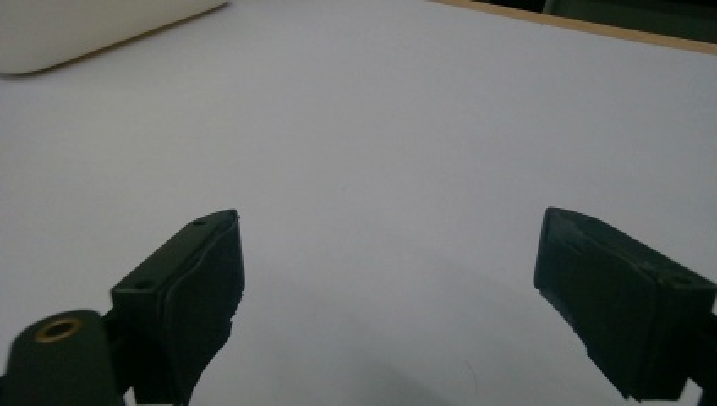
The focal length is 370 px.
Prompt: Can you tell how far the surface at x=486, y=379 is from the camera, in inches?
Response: Approximately 5 inches.

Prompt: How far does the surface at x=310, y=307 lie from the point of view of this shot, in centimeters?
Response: Depth: 15 centimeters.

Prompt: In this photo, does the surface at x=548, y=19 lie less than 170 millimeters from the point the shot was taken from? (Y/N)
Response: N

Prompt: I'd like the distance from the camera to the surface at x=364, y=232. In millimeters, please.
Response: Roughly 177 millimeters.

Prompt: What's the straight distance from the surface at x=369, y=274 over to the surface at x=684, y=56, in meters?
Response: approx 0.37 meters

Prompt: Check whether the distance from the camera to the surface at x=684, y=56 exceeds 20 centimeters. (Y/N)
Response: Y

